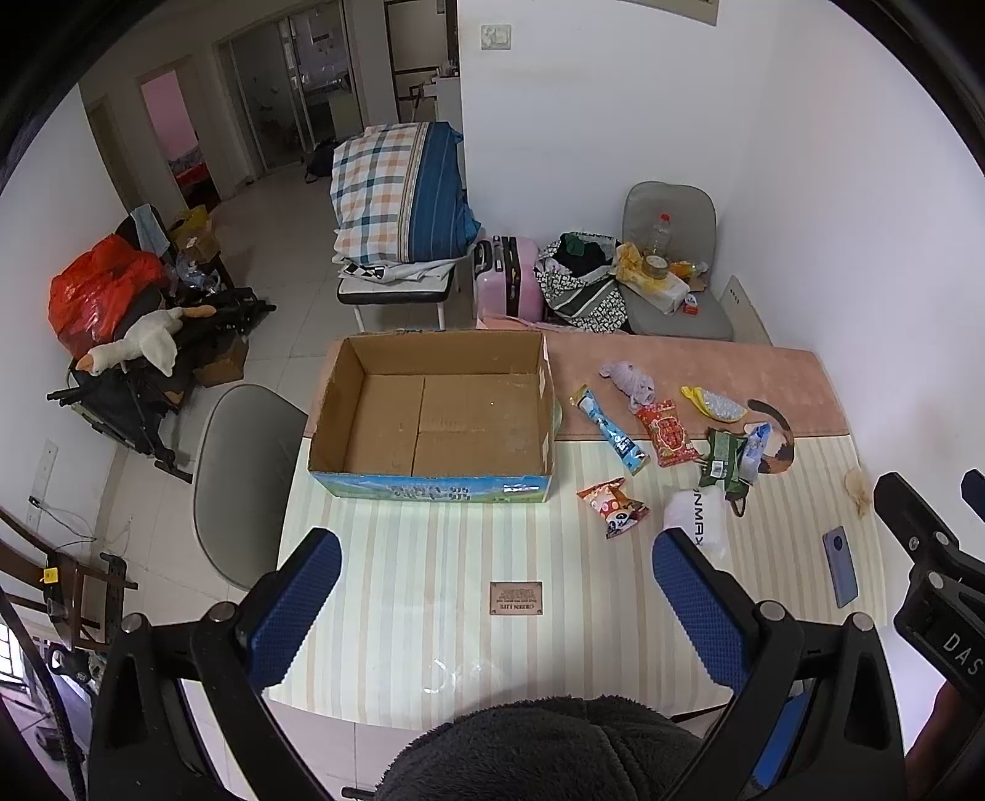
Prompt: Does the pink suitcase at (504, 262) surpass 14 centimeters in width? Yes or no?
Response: yes

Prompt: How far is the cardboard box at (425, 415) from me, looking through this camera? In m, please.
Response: About 0.621 meters.

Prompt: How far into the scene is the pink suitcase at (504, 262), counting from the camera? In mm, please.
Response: About 1189 millimeters from the camera.

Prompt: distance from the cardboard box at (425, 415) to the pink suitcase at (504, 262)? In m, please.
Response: Close to 0.781 meters.

